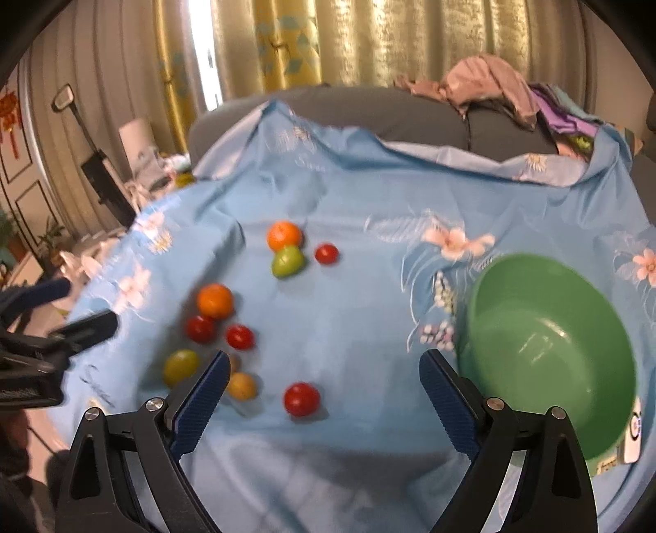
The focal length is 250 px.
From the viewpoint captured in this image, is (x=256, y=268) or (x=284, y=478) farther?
(x=256, y=268)

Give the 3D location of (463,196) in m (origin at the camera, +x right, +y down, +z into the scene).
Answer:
(0.261, -0.162, 0.413)

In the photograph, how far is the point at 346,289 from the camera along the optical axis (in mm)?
287

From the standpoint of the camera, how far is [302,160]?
546 mm

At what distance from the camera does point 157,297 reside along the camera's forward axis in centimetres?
29.3

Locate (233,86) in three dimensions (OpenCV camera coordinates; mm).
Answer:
(-378, -787, 745)

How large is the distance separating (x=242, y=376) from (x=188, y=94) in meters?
1.17

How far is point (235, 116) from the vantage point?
53.3cm

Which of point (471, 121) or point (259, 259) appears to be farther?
point (471, 121)

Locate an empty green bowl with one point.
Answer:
(545,349)

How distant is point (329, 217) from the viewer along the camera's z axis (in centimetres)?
34.7

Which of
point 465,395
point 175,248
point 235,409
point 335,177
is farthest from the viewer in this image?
point 335,177

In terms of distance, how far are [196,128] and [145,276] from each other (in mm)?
515

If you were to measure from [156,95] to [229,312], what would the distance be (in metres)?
1.28

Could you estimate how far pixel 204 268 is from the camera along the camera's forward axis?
29.0cm

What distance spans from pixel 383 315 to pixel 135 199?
0.79 metres

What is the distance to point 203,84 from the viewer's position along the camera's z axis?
721 mm

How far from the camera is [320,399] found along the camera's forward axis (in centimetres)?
19.7

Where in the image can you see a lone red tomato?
(301,399)
